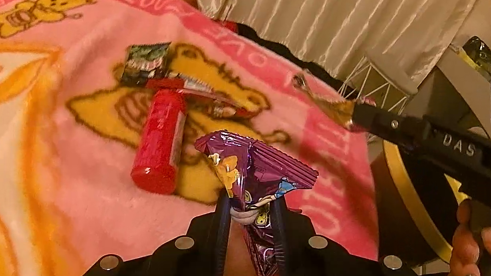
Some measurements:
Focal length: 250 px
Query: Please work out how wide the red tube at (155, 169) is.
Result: 3.2 cm.
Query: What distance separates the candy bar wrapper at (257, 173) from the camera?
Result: 11.0 cm.
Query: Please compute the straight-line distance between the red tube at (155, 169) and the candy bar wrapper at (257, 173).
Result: 8.3 cm.
